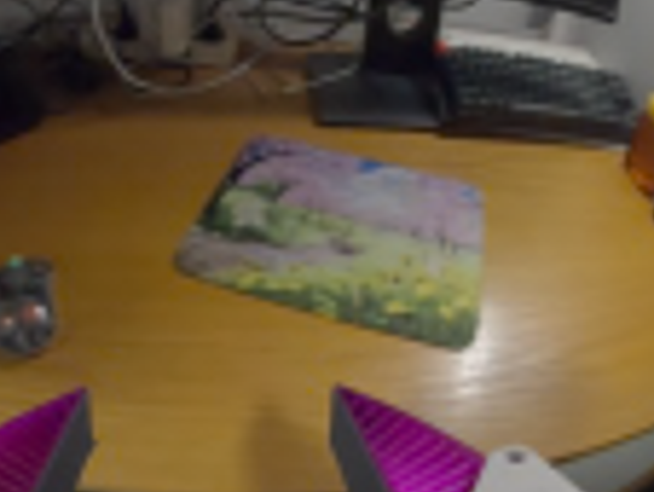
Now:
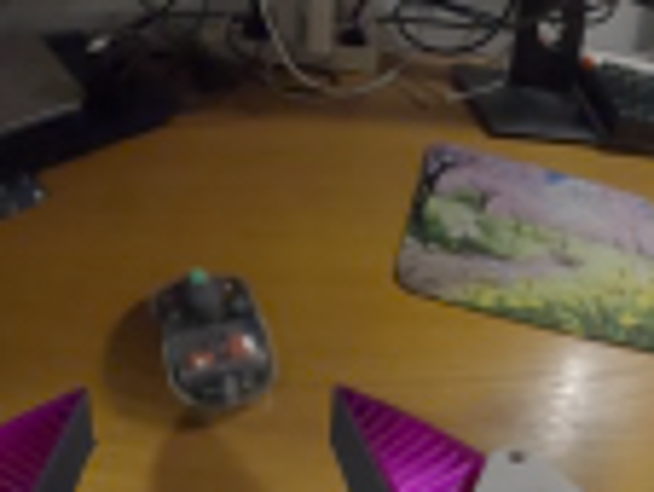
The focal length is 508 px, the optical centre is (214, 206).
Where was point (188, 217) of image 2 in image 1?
[32, 211]
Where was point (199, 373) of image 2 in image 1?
[6, 330]
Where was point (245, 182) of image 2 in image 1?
[82, 179]
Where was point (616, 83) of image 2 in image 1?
[469, 69]
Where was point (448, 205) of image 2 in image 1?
[244, 195]
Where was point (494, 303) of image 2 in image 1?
[253, 286]
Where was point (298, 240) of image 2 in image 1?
[107, 229]
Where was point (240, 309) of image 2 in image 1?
[34, 286]
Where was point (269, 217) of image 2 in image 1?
[91, 209]
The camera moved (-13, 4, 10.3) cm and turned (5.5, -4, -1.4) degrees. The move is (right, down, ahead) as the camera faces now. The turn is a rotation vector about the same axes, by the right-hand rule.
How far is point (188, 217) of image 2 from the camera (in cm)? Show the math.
Match in image 1: (32, 211)
Lens distortion: too large to triangulate
Depth ≈ 39.5 cm
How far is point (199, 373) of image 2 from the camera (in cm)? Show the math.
Match in image 1: (6, 330)
Lens distortion: too large to triangulate
Depth ≈ 25.1 cm
